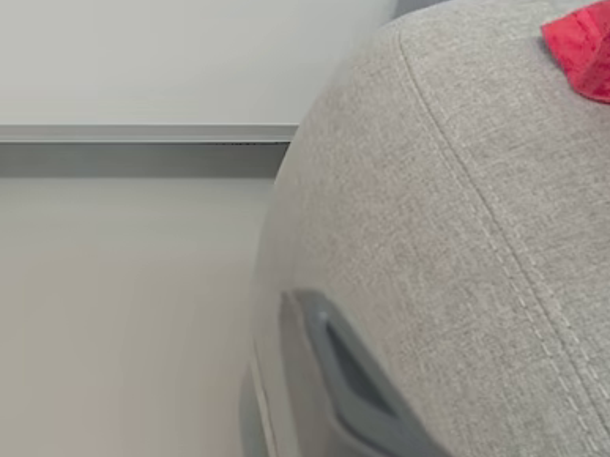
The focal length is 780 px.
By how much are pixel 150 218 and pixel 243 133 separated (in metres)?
0.121

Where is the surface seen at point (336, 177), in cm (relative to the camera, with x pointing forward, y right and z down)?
(37.4, 1.3, -2.3)

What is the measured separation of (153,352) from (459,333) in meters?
0.388

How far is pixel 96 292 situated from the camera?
66.0 centimetres

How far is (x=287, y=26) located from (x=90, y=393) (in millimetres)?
353

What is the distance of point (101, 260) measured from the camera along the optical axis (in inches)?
27.16

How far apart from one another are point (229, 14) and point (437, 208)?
16.09 inches

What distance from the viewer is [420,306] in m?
0.301

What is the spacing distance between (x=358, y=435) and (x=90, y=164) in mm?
742

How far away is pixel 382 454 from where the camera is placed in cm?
8.3

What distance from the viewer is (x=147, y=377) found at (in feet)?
1.990

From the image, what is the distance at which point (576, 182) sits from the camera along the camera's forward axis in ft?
0.980

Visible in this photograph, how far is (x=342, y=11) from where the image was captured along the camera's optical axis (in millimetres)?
691

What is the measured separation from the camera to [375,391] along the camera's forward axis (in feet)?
0.304

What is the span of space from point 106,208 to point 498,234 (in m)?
0.517

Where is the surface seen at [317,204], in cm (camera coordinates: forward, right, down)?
(38.4, 0.5, -1.1)

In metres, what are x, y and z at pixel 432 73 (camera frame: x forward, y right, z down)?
(0.366, 0.053, -0.068)

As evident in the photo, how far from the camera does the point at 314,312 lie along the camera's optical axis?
0.104 metres
